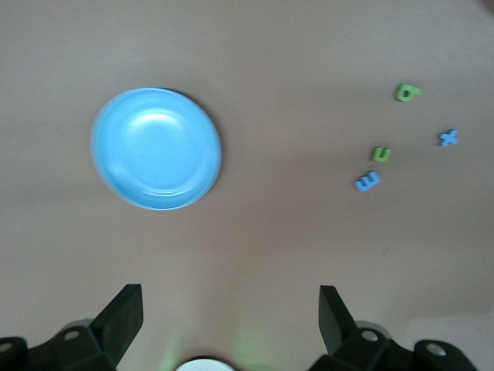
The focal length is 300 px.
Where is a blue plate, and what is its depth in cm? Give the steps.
Location: (157, 147)
Edge pixels: (92, 149), (220, 149)
Size in pixels = 220 - 92 = 128 px
Physical size ≈ 20.4 cm
Distance from the camera = focal length × physical size / size in pixels = 300 × 20.4 / 128 = 47.8 cm
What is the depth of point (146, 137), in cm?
48.9
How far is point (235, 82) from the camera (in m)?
0.47
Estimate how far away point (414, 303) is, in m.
0.62
